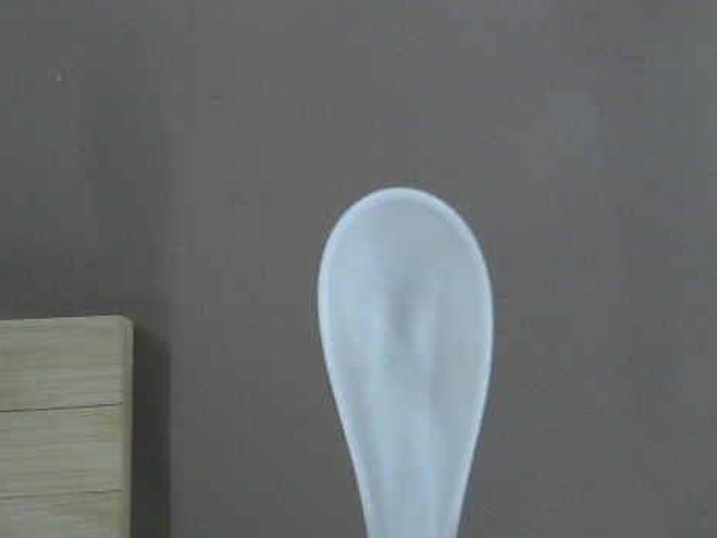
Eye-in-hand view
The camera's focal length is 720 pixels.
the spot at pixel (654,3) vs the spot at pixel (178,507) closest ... The spot at pixel (178,507).
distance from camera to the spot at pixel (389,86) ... 0.321 metres.
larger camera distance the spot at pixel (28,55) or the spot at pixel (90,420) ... The spot at pixel (28,55).
